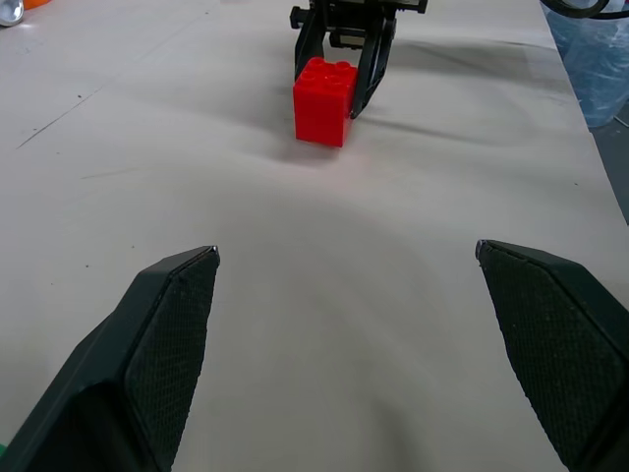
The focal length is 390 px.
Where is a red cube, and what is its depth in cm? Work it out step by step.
Location: (324, 88)
Edges: (317, 143), (327, 63)
Apparent size = sqrt((327 - 317)^2 + (143 - 63)^2) = 81 px
Actual size ≈ 4.8 cm
Depth = focal length * actual size / apparent size = 390 * 4.8 / 81 = 23.1 cm
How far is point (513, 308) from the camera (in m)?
0.09
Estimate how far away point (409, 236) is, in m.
0.20
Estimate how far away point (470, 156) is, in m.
0.24
